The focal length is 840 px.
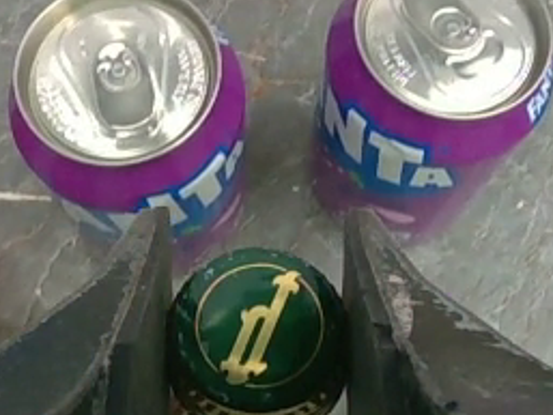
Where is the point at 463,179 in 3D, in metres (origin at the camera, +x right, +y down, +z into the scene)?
(0.054, -0.008, 0.245)

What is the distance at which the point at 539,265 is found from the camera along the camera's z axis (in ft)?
1.056

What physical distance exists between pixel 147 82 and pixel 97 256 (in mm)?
118

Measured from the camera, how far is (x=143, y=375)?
3.26 inches

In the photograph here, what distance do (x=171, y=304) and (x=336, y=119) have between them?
5.88 inches

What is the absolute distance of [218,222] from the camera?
0.892 ft

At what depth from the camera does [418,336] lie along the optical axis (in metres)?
0.093

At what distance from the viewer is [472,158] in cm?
23.1

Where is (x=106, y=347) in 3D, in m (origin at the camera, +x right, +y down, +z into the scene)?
(-0.018, 0.015, 0.090)

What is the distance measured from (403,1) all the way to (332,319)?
14.8cm

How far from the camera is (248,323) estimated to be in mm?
117

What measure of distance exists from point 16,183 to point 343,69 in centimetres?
15.6

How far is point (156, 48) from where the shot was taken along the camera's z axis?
0.220 m

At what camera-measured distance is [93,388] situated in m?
0.080

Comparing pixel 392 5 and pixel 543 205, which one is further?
pixel 543 205

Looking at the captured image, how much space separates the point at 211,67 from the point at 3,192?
0.139 metres

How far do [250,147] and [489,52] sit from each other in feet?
0.425

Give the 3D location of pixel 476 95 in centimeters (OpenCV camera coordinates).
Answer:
(5.3, -3.0, 22.0)

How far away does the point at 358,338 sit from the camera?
0.092 meters
